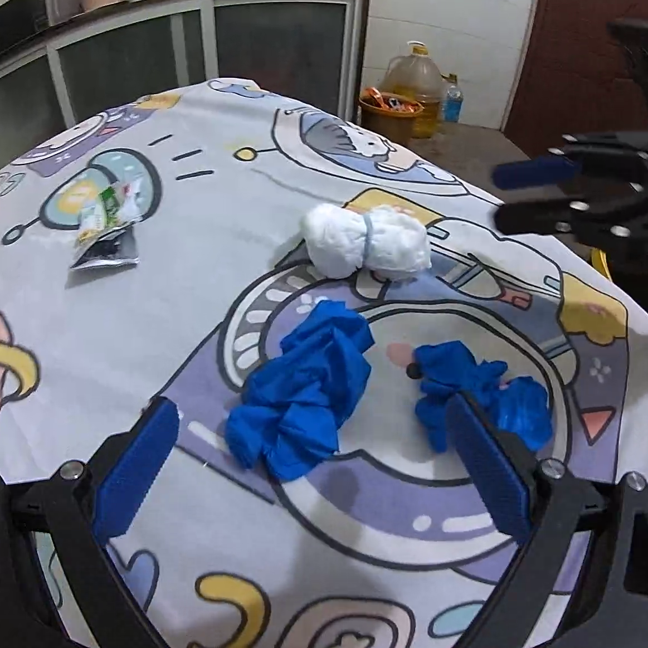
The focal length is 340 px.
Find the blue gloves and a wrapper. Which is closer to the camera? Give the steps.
Blue gloves: at (306, 397), depth ~ 14.2 cm
Wrapper: at (106, 235), depth ~ 19.8 cm
Depths: 14.2 < 19.8
Answer: blue gloves
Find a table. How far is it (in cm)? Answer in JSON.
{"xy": [89, 347], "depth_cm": 17.3}
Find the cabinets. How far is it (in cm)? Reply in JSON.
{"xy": [134, 57], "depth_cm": 80.8}
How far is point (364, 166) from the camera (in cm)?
29.7
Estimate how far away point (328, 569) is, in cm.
11.5
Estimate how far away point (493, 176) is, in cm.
18.5
